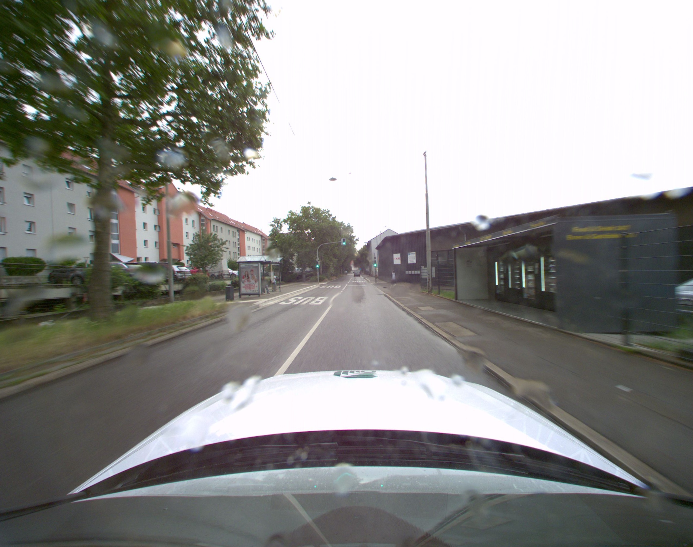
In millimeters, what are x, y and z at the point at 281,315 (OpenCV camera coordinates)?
(-2597, 1572, 9597)

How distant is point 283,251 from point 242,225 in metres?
39.4

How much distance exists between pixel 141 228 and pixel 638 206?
5519cm

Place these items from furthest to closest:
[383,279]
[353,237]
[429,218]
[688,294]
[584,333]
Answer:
[353,237], [383,279], [429,218], [688,294], [584,333]

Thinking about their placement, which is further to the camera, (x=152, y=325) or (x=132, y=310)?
(x=132, y=310)

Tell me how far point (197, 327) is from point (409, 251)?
24987mm

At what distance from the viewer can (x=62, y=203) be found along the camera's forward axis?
91.7 ft

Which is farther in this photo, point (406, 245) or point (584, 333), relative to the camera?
point (406, 245)

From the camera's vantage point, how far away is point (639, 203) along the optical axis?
16.7 meters

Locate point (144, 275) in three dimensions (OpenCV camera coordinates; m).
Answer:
(-11.82, 0.19, 14.82)

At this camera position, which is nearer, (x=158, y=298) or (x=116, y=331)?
(x=116, y=331)

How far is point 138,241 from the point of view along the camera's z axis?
38643 millimetres

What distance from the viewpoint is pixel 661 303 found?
568cm

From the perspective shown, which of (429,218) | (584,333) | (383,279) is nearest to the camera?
(584,333)

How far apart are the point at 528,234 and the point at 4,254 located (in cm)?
3977

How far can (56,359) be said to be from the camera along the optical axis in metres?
4.30

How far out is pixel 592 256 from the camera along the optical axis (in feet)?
18.7

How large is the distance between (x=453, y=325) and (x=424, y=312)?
7.95 ft

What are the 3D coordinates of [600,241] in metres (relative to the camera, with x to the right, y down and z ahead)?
(5.50, -0.65, 5.72)

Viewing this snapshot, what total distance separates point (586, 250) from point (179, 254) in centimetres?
5438

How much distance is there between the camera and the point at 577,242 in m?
5.73

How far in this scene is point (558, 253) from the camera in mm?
5747

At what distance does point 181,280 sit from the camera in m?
21.7
